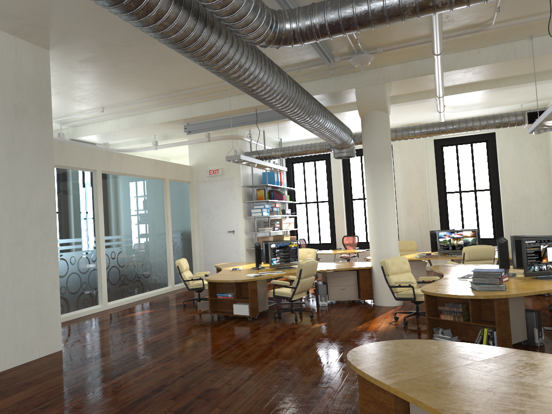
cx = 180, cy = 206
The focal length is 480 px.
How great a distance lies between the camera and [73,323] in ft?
29.5

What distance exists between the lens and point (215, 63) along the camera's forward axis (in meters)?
4.88

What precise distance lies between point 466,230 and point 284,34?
853 centimetres

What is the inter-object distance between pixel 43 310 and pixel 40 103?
2955mm

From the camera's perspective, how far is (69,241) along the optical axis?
9.60 m

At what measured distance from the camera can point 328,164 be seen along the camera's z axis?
1621 cm

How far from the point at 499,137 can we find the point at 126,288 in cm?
1139

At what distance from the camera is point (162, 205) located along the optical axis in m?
12.8

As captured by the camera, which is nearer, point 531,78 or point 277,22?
point 277,22

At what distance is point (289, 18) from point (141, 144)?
10.5 metres

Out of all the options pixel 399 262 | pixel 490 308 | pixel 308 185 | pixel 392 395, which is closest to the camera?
pixel 392 395

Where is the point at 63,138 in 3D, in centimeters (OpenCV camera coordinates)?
(-298, -175, 1220)

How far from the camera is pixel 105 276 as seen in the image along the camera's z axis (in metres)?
10.4

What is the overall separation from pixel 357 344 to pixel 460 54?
17.7ft

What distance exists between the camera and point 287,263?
971 cm

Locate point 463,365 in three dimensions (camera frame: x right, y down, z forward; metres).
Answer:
(1.76, 0.98, 2.96)

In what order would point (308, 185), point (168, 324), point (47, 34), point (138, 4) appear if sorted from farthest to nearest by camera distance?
point (308, 185)
point (168, 324)
point (47, 34)
point (138, 4)

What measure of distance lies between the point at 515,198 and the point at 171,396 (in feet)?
43.0

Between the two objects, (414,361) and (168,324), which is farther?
(168,324)

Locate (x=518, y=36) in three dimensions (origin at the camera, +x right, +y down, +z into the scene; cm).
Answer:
(541, -272, 765)

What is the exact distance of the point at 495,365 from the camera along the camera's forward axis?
9.62 feet

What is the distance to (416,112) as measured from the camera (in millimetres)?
12879

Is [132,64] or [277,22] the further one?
[132,64]
